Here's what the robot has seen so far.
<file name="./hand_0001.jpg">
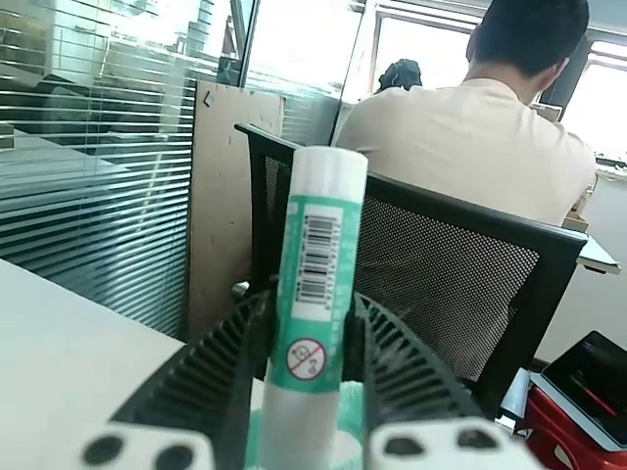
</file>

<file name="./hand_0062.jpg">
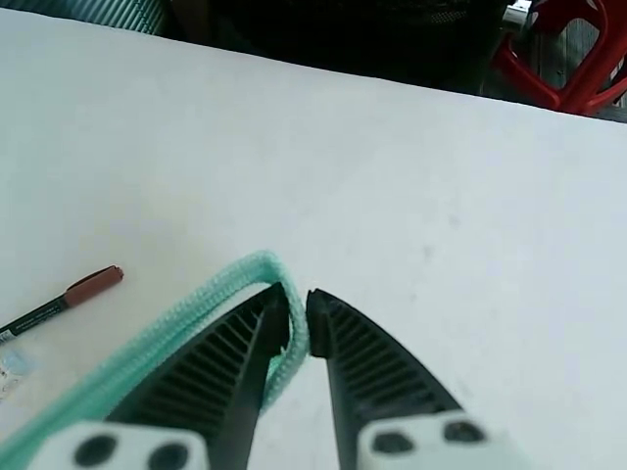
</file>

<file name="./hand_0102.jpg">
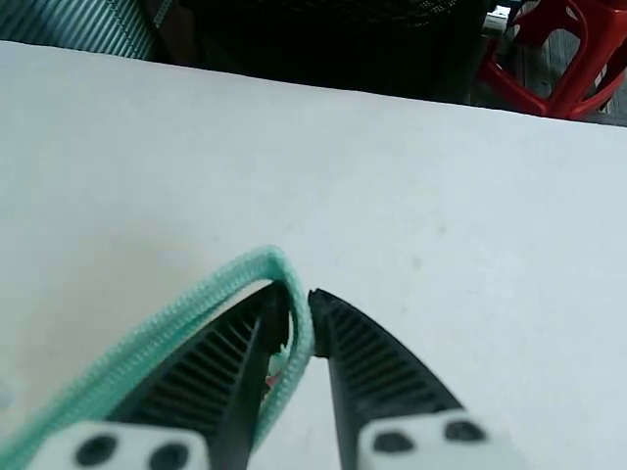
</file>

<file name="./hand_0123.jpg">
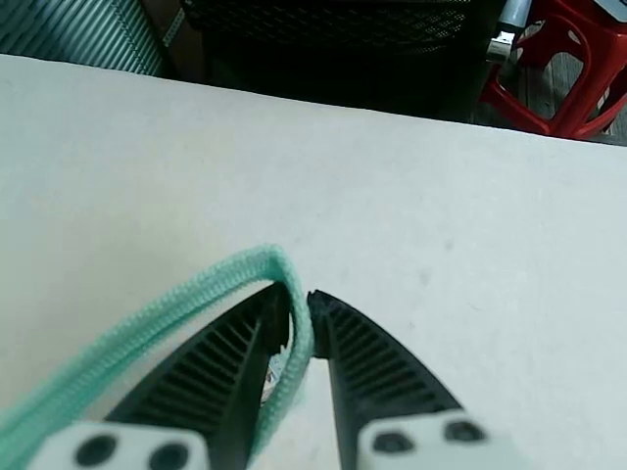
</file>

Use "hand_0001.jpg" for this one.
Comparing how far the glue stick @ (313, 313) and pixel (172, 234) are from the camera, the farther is pixel (172, 234).
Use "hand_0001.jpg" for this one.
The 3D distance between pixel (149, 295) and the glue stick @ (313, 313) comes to 93.5 cm.
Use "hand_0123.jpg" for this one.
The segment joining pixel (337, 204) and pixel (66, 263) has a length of 18.7 cm.
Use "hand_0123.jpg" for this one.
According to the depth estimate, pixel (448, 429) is 8.2 cm from the camera.
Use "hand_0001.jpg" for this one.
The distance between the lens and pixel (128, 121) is 83.2 cm.
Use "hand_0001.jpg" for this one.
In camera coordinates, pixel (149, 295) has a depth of 98.4 cm.
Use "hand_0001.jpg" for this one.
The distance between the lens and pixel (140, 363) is 44.7 cm.
